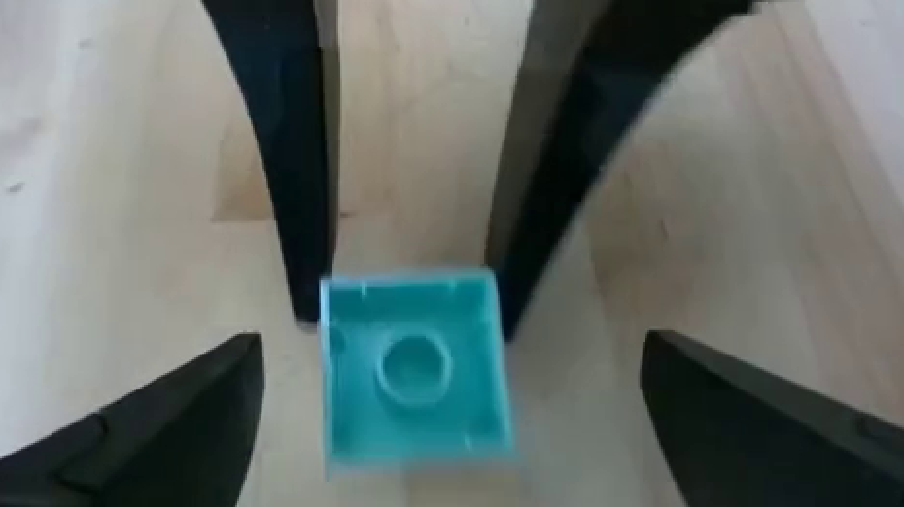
How far into the scene is the small teal block at (418, 405), counting from the camera (mm)? A rough figure will do.
107mm.
Is the small teal block at (418, 405)'s width bigger than 60mm? Return a boolean.
False
